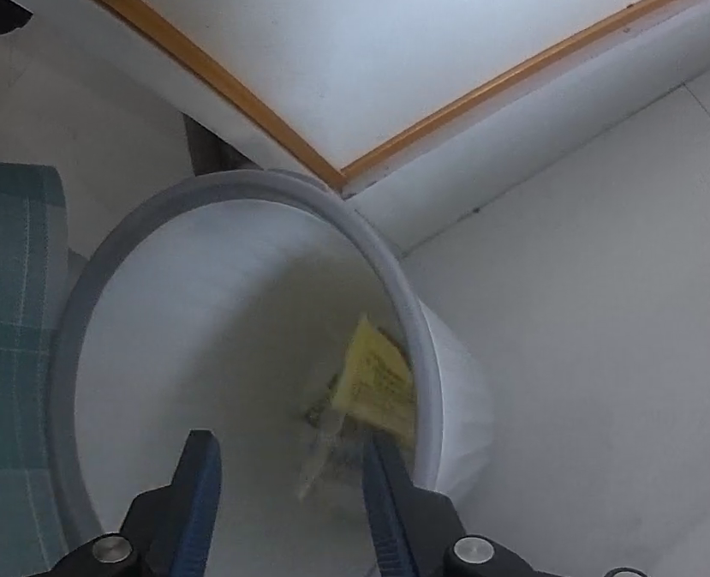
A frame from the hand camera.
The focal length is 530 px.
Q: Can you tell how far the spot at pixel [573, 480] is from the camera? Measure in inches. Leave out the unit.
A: 12.9
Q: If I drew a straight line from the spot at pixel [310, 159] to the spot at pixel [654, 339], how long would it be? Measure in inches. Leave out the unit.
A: 10.2
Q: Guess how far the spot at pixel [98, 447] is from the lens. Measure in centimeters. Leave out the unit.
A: 24.6
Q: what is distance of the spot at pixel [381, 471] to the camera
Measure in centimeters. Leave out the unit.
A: 10.1
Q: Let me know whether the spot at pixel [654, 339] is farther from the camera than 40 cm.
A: no
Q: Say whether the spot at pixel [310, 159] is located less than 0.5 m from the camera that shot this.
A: yes
